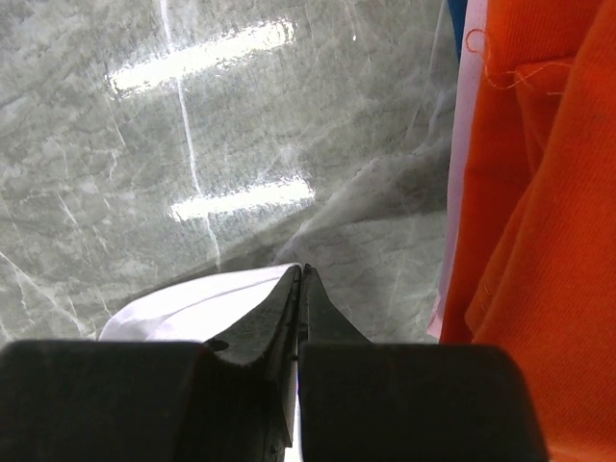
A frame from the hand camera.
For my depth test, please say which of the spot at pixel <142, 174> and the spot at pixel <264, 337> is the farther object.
the spot at pixel <142, 174>
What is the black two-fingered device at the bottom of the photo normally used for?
It is used for grasping and picking up objects.
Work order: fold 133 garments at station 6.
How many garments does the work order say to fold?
The work order says to fold 133 garments.
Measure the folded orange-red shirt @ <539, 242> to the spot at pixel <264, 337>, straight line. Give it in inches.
roughly 2.2 inches
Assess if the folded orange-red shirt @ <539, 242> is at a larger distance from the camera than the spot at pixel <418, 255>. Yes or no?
no
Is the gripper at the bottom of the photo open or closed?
Closed
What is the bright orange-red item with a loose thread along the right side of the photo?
A piece of fabric
